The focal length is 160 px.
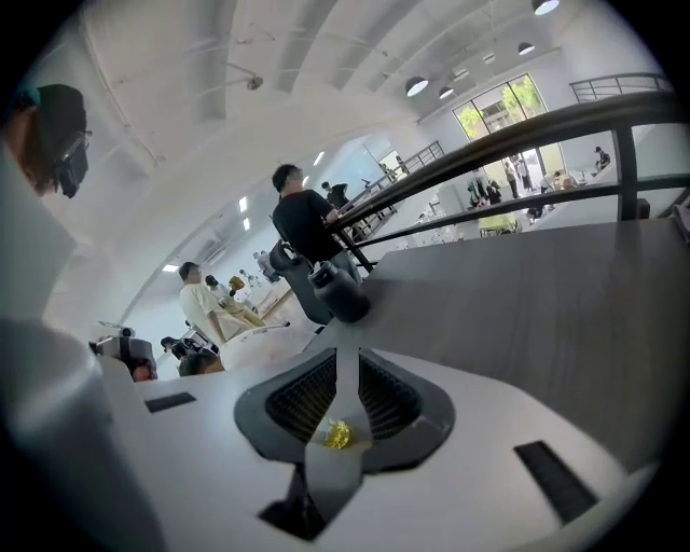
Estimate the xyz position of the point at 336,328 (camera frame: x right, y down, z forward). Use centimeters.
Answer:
(-3.3, 19.1, 57.0)

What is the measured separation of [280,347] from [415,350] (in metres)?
0.66

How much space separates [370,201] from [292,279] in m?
0.68

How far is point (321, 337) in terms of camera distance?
1.915ft

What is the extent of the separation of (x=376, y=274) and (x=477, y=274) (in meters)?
0.38

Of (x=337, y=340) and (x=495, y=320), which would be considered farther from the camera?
(x=337, y=340)

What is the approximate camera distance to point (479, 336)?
243 millimetres

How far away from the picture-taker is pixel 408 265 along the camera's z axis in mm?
560

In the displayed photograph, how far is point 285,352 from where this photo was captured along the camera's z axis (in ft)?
2.42

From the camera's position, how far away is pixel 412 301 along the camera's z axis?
428mm

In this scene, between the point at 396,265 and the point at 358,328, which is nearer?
the point at 358,328

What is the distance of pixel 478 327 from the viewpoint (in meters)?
0.26

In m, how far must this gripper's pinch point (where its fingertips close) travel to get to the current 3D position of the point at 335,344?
0.44

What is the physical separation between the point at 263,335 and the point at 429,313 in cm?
74.9

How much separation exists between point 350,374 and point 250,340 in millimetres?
579

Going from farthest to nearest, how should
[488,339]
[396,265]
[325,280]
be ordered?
[396,265] > [325,280] > [488,339]

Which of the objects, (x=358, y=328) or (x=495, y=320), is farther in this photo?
(x=358, y=328)

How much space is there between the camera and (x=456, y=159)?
35.1 cm

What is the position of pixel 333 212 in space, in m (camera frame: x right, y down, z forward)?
(-0.080, -0.401, 1.004)

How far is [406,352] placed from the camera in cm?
33.2

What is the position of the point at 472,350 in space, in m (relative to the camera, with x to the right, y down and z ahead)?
(0.228, 0.136, 0.235)

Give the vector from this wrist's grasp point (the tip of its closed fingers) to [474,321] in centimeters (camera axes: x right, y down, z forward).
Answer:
(26.3, 3.9, 16.3)

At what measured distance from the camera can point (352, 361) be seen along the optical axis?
411 millimetres

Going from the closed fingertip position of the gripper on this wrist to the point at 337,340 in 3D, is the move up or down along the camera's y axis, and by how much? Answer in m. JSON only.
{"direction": "down", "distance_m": 0.161}

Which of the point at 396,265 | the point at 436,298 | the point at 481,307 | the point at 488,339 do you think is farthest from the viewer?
the point at 396,265

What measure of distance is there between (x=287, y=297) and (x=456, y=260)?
146.5 centimetres

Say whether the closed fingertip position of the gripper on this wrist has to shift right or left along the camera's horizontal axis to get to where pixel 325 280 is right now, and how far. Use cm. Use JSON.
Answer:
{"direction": "left", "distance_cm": 5.6}
